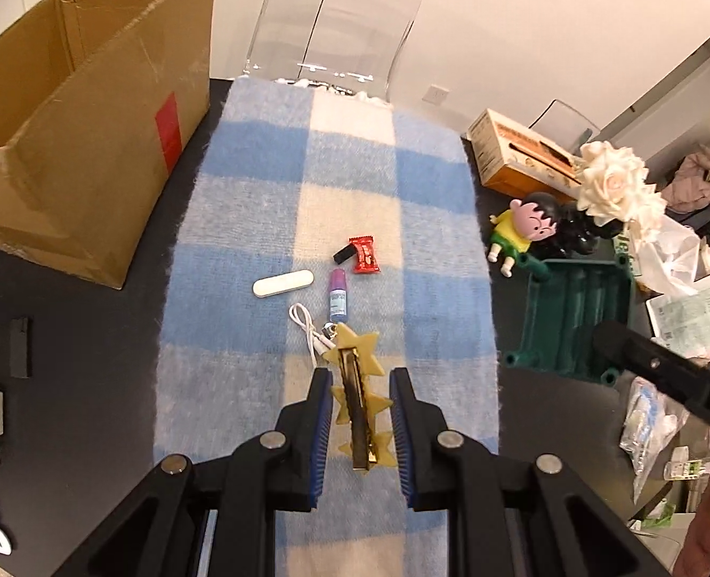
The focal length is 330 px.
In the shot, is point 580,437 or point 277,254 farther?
point 580,437

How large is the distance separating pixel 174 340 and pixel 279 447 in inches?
9.96

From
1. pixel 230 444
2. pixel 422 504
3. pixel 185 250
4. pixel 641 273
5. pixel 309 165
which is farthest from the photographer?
pixel 641 273

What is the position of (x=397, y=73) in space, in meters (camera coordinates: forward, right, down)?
(1.069, 0.164, -0.840)

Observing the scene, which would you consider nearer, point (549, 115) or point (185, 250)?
point (185, 250)

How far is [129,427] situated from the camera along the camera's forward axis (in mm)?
235

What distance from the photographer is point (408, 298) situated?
369mm

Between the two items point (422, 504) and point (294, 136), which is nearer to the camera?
point (422, 504)

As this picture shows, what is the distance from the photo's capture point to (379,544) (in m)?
0.27

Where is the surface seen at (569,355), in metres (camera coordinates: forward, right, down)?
(0.142, 0.112, 0.035)

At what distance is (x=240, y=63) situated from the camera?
3.200 ft

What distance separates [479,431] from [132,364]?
1.262 feet

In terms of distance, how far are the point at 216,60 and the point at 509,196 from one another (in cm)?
115.2

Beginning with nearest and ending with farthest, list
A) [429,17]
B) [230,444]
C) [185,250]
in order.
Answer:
[230,444]
[185,250]
[429,17]

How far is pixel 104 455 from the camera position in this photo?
0.21m

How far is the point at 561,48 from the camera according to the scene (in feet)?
2.69

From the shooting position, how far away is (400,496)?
0.29 m

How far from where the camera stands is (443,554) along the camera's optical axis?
0.28m

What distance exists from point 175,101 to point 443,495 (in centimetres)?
37.5

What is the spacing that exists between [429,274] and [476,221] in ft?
0.43

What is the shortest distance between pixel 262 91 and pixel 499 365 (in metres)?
0.51

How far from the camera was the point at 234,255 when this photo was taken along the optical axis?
321mm

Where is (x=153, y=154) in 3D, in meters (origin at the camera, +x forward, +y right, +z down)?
(0.263, -0.202, -0.135)
